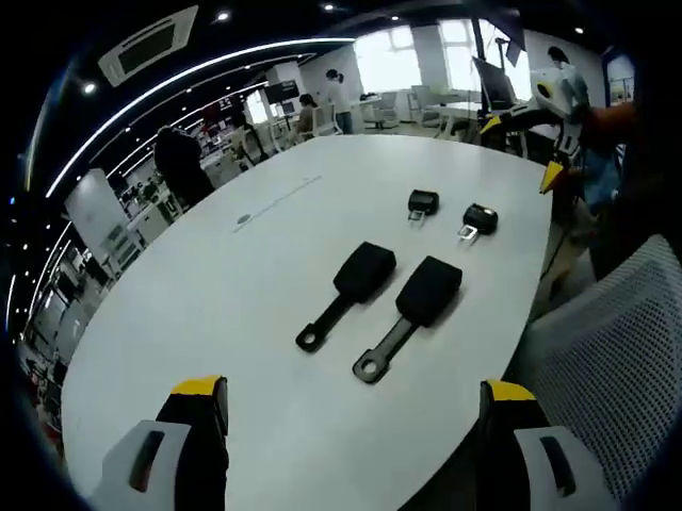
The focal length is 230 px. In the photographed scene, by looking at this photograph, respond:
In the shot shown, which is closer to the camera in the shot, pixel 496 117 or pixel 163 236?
pixel 496 117

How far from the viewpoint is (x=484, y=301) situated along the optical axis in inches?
9.23

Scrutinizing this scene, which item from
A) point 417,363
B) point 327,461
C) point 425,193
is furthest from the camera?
point 425,193

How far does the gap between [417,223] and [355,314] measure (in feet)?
0.64

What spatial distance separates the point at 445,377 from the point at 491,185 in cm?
43.1

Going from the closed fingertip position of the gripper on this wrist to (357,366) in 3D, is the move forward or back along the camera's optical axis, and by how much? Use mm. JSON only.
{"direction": "forward", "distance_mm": 98}

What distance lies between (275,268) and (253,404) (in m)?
0.21

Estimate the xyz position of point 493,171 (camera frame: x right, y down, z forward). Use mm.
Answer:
(368, -257, 456)

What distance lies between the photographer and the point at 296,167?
0.73 metres

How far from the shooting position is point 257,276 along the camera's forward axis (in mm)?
353

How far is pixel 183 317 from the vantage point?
0.32 m

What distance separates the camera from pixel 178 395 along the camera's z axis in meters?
0.07

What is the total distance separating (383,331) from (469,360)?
0.10 metres

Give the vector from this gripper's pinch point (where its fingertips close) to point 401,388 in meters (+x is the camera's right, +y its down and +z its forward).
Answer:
(0.045, 0.054, 0.078)

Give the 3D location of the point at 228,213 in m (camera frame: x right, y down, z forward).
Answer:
(-0.368, -0.174, 0.590)

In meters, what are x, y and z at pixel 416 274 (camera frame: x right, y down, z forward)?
(0.074, 0.003, 0.252)

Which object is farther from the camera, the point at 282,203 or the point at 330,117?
the point at 330,117

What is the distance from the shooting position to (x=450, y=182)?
1.453ft

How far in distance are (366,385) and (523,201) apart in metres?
0.45

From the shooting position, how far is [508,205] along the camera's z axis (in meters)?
0.35

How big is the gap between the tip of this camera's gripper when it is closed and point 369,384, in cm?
10.4

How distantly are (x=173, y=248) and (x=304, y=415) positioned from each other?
0.67 m

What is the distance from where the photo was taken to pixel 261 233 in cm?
44.9

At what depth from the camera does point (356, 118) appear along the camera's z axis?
3.33m

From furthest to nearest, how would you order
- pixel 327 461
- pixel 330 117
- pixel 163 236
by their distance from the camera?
pixel 330 117, pixel 163 236, pixel 327 461

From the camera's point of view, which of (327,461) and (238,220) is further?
(238,220)

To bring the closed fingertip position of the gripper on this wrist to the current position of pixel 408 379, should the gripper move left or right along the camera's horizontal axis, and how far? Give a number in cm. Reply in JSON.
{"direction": "right", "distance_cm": 5.3}
